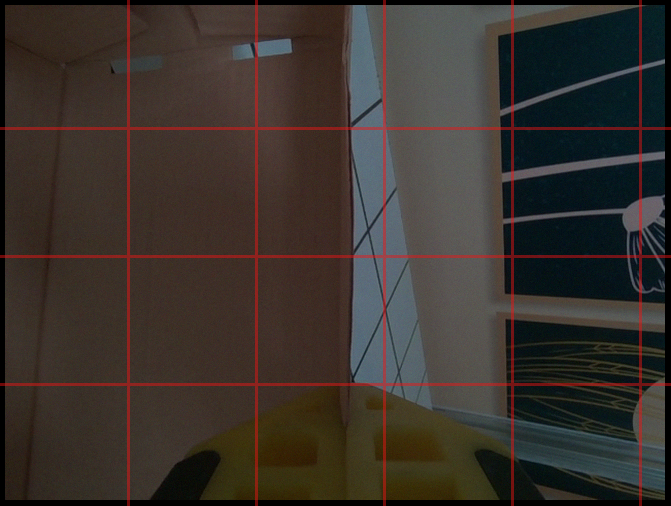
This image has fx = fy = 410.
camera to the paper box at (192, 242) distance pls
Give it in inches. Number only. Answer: 5.7
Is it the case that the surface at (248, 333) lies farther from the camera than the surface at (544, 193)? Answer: Nope.
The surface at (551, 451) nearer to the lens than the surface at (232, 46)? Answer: Nope.
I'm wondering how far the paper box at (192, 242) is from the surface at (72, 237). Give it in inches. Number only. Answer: 1.9
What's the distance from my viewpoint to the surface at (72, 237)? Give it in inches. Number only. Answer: 6.0
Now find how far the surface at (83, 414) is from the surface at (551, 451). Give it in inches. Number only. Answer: 26.7
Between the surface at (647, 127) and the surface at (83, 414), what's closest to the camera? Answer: surface at (83, 414)
